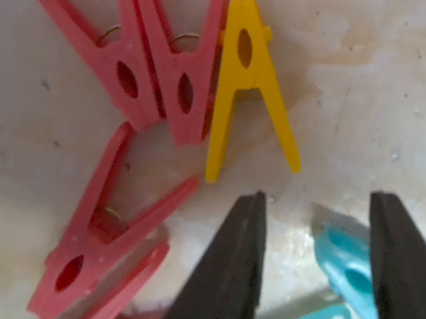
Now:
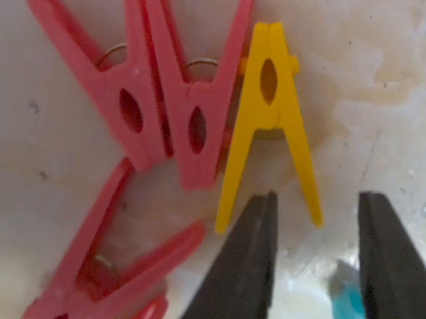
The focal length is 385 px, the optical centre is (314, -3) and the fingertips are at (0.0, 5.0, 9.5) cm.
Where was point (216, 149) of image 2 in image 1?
[203, 110]
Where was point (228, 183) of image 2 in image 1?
[215, 139]
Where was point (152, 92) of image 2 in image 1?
[144, 63]
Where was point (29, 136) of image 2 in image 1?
[43, 110]
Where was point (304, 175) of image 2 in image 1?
[282, 131]
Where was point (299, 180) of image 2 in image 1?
[278, 136]
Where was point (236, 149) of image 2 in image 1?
[219, 109]
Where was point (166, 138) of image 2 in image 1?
[159, 102]
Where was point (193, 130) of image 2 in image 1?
[181, 94]
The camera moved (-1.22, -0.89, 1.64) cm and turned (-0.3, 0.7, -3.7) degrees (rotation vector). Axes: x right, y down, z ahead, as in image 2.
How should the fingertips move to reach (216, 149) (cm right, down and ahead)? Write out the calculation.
In image 1: (203, 110)
Lens distortion: small
With the camera's turn undone = (203, 110) rotated by (0.3, -0.7, 3.7) degrees = (191, 101)
Disparity in y = 101 - 149 = -48 px
Pixels from centre = 101 - (-3) = 104 px
Depth = (focal length * move down - pixels from centre * move ahead) / disparity = (385 * (-0.89) - 104 * 1.64) / (-48) = (-342.65 - 170.56) / (-48) = -513.21 / (-48) = 10.7 cm
Right of the camera ≈ -2.7 cm
Down from the camera ≈ 4.0 cm
Offset = (right, down, depth) - fingertips = (-2.7, 4.0, 10.7) - (0.0, 5.0, 9.5) = (-2.7, -1.0, 1.2) cm
Is that point where the fingertips would close? no
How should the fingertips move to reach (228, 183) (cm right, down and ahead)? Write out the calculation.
In image 1: (215, 139)
Lens distortion: small
With the camera's turn undone = (215, 139) rotated by (0.3, -0.7, 3.7) degrees = (201, 130)
Disparity in y = 130 - 183 = -53 px
Pixels from centre = 130 - (-3) = 133 px
Depth = (focal length * move down - pixels from centre * move ahead) / disparity = (385 * (-0.89) - 133 * 1.64) / (-53) = (-342.65 - 218.12) / (-53) = -560.77 / (-53) = 10.6 cm
Right of the camera ≈ -2.4 cm
Down from the camera ≈ 4.8 cm
Offset = (right, down, depth) - fingertips = (-2.4, 4.8, 10.6) - (0.0, 5.0, 9.5) = (-2.4, -0.2, 1.1) cm
Is that point where the fingertips would close? maybe
